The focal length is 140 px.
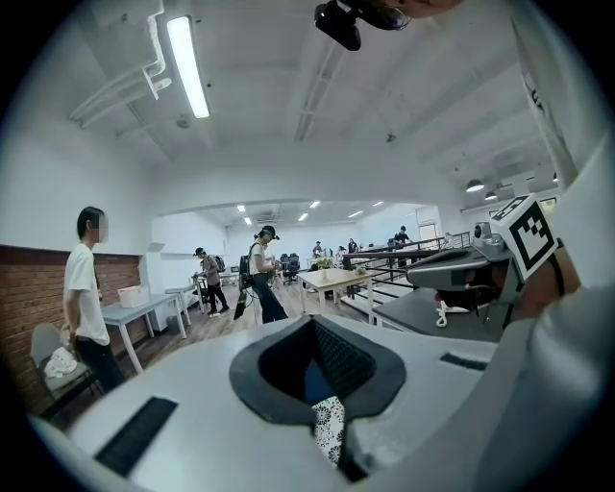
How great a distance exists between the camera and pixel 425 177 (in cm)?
373.7

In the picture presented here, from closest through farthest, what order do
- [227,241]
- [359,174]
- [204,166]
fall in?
[204,166] → [359,174] → [227,241]

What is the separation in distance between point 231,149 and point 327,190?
2.036m

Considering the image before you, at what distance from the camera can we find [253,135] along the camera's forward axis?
2.303 metres

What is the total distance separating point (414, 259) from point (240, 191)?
2.768 metres

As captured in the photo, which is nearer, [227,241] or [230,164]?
[230,164]

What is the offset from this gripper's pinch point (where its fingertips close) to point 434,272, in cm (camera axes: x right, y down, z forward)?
(14.2, -1.9, 3.0)

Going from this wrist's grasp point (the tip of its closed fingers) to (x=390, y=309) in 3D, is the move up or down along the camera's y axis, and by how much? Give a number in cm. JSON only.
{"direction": "down", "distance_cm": 35.2}

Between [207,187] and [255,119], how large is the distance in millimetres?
1451

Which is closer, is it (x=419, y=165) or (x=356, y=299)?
(x=356, y=299)

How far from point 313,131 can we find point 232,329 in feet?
13.569

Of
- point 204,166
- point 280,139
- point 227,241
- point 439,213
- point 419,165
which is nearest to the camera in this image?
point 204,166

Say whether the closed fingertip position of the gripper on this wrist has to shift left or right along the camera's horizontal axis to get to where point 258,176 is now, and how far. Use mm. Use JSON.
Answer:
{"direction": "left", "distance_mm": 915}

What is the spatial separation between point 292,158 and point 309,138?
0.662 m

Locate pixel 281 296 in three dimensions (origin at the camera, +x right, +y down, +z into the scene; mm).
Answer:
(-798, 1490, 3937)

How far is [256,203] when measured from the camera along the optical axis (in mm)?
2473

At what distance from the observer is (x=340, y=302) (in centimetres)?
290.6

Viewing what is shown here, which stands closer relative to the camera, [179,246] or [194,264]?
[179,246]

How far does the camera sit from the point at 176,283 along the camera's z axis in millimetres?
2646

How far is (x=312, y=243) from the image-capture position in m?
5.918

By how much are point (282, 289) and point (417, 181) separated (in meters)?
5.547

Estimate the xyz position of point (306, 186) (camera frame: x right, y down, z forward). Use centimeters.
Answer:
(-6.0, -109.4, 265.4)

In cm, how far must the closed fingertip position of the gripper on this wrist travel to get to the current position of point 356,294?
290.7

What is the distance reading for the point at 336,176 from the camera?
9.341 feet

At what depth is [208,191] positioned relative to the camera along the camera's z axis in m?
2.144

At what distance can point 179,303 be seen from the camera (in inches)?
96.20

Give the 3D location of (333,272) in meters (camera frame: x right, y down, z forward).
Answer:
(0.432, 0.496, 2.481)
